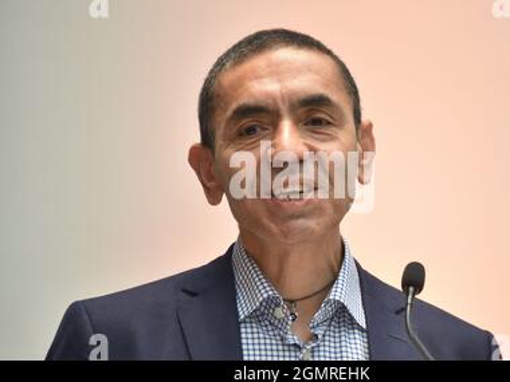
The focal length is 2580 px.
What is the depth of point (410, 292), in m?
2.33
